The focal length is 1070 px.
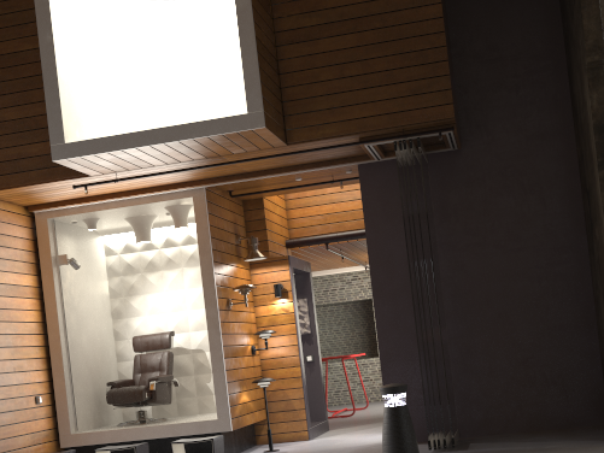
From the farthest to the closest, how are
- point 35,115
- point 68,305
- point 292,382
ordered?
point 292,382 > point 68,305 > point 35,115

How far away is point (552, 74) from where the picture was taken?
11.3 meters

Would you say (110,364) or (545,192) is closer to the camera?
(545,192)

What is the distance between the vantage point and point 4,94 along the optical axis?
10984 mm

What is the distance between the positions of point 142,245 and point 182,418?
2.37m

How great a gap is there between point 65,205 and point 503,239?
478 centimetres

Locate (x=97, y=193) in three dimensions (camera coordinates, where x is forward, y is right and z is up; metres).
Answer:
(11.70, -2.23, 0.36)

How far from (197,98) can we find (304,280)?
3926 millimetres

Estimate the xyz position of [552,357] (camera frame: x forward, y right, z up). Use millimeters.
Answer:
(11024, 2596, -1352)

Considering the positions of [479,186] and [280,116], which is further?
[479,186]

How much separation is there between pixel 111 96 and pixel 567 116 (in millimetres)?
4697

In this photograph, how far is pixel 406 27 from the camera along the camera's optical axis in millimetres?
10229

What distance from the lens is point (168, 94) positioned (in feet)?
37.6

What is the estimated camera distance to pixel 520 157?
445 inches

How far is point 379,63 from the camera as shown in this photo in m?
10.2

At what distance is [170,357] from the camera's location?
12898mm

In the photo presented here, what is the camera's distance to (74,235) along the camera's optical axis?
12790mm

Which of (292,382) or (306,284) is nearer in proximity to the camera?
(292,382)

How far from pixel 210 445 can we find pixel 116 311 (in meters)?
2.69

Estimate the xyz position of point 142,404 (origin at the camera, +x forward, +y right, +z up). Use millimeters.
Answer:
(12809, -1937, -2155)

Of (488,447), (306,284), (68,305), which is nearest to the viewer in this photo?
(488,447)

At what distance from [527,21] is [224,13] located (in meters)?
3.14

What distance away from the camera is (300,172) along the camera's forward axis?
39.1 feet
